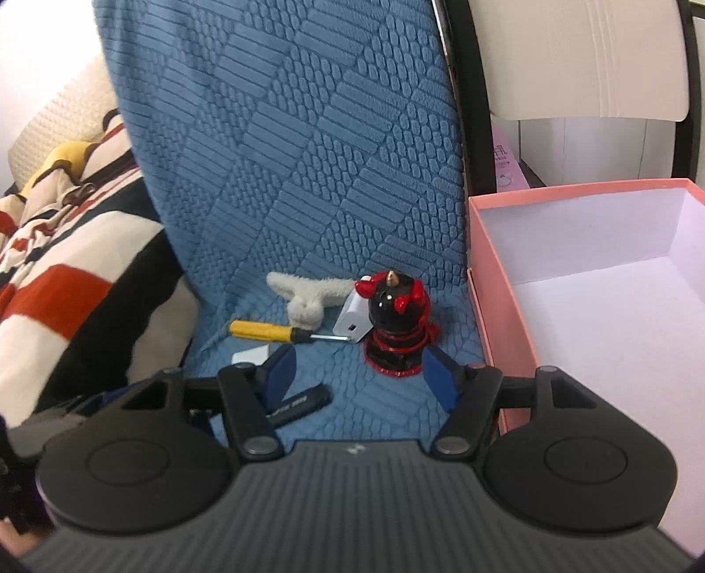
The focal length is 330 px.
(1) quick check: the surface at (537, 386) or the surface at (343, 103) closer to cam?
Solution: The surface at (537, 386).
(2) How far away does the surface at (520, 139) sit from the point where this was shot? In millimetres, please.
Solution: Around 1063 millimetres.
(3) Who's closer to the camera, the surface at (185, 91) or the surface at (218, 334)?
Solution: The surface at (185, 91).
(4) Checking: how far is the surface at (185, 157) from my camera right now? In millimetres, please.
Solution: Around 301 millimetres.
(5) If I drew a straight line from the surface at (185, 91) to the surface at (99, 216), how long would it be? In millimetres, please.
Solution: Around 268 millimetres.
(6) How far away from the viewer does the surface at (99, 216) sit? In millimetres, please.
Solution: Around 374 millimetres.
